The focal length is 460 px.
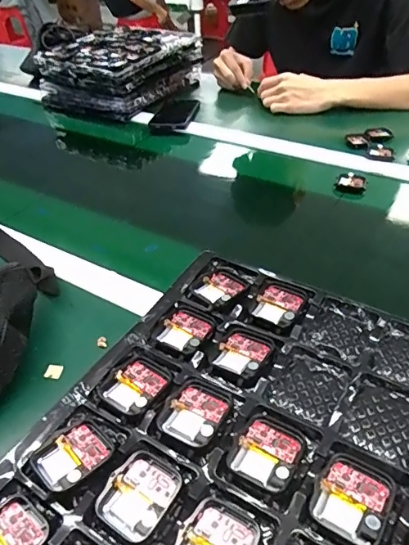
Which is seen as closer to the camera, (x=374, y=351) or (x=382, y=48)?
(x=374, y=351)

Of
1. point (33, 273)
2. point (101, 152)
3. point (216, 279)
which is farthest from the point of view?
point (101, 152)

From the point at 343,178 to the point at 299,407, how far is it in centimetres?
50.5

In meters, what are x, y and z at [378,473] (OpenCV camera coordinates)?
(0.096, 0.110, 0.252)

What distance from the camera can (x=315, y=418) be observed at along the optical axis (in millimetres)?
286

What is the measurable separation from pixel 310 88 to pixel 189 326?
2.500 feet

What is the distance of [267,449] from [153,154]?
0.85 m

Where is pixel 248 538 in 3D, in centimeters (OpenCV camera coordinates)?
(2.2, 13.5, 23.3)

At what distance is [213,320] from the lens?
0.35m

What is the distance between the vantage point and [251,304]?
363mm

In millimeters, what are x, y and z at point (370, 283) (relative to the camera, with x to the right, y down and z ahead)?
(204, 14, 566)

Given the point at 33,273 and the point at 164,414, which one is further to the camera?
the point at 33,273

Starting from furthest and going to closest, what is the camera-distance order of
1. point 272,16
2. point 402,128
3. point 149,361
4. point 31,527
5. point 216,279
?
point 272,16 → point 402,128 → point 216,279 → point 149,361 → point 31,527

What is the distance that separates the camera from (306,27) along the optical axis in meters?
1.19

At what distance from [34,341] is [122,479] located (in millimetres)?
251

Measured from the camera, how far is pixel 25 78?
1204 millimetres

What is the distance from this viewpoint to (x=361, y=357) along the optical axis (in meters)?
0.32

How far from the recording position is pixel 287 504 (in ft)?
0.79

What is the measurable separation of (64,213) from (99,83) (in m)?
0.37

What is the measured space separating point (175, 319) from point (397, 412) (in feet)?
0.55

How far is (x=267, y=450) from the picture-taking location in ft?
0.88

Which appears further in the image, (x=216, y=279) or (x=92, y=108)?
(x=92, y=108)

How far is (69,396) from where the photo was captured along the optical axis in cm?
30.2
